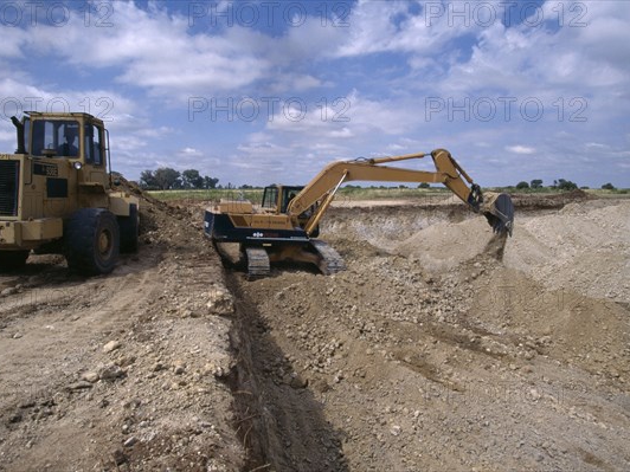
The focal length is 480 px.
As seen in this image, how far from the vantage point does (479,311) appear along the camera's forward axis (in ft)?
33.7

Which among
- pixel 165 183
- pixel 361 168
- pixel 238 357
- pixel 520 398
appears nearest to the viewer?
pixel 238 357

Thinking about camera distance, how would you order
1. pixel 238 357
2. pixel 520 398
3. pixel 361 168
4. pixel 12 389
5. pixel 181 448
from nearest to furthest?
pixel 181 448 < pixel 12 389 < pixel 238 357 < pixel 520 398 < pixel 361 168

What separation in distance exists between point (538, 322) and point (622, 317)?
4.86 ft

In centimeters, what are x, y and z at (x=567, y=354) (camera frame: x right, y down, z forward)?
(431, 202, 828)

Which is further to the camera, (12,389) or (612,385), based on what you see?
(612,385)

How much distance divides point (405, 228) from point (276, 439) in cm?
1939

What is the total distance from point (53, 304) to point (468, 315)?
25.4 feet

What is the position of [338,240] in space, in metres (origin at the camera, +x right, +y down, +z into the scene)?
(0.89, 0.18, 18.62)

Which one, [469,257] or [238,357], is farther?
[469,257]

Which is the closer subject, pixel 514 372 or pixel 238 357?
pixel 238 357

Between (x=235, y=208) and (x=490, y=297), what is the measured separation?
240 inches

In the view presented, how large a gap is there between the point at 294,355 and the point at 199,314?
191cm

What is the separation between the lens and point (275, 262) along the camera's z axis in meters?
11.8

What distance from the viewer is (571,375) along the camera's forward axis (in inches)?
294

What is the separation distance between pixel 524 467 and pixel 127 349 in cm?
438

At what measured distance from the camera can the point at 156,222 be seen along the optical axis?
1346cm

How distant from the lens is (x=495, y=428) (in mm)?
5796

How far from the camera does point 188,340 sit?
15.8 ft

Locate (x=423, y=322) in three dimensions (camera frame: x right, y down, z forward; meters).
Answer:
(1.98, 1.58, 8.80)

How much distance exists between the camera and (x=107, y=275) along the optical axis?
8442mm

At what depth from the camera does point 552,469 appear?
530 centimetres

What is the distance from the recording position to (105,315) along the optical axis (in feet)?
19.9
